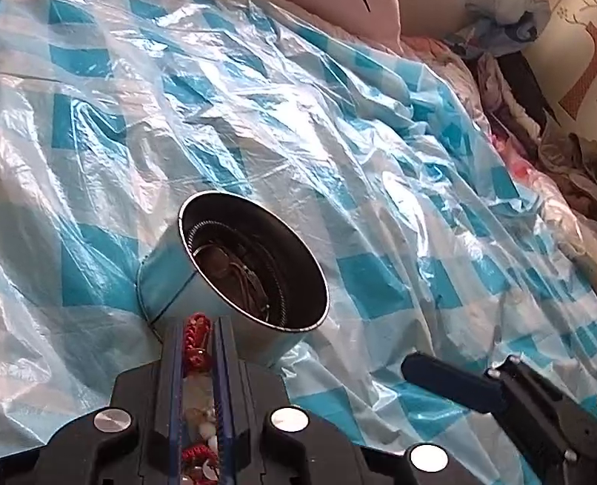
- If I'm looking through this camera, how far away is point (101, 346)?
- I'd say 19.1 centimetres.
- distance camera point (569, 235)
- Roughly 85.5 centimetres.
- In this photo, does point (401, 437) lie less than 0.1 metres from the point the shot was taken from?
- no
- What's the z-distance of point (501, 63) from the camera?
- Around 141.6 centimetres.
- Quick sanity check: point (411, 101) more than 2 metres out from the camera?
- no
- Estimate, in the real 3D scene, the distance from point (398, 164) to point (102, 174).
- Roughly 41.2 centimetres.
